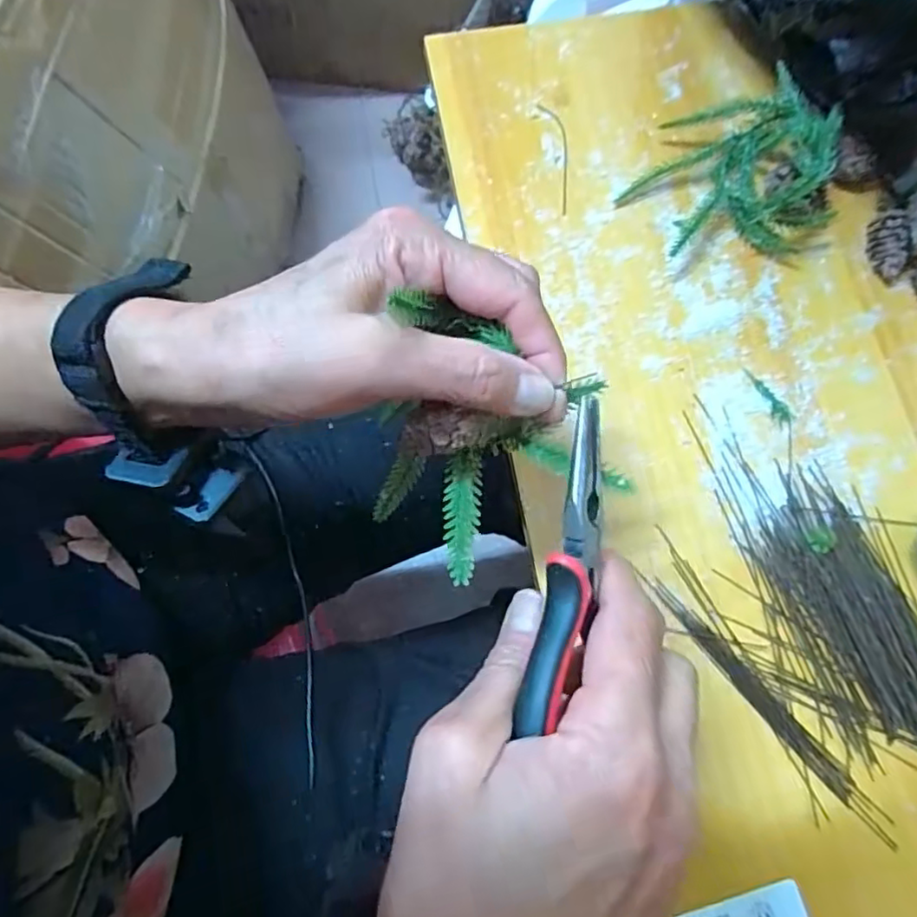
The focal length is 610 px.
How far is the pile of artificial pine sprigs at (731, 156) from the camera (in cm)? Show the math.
Opposite edges: (614, 201), (826, 200)
Actual size ≈ 12.0 cm
Size in the image = √((826 - 614)² + (201 - 200)²) = 212 px
Distance from the camera = focal length · actual size / size in the image = 610 · 12.0 / 212 = 34.5 cm
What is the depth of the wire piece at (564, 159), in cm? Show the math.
Opposite edges: (539, 103), (566, 215)
Actual size ≈ 7.0 cm
Size in the image = √((566 - 539)² + (215 - 103)²) = 115 px
Distance from the camera = focal length · actual size / size in the image = 610 · 7.0 / 115 = 37.1 cm
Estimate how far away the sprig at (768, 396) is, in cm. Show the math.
Opposite edges: (749, 371), (782, 426)
Actual size ≈ 3.5 cm
Size in the image = √((782 - 749)² + (426 - 371)²) = 64 px
Distance from the camera = focal length · actual size / size in the image = 610 · 3.5 / 64 = 33.4 cm
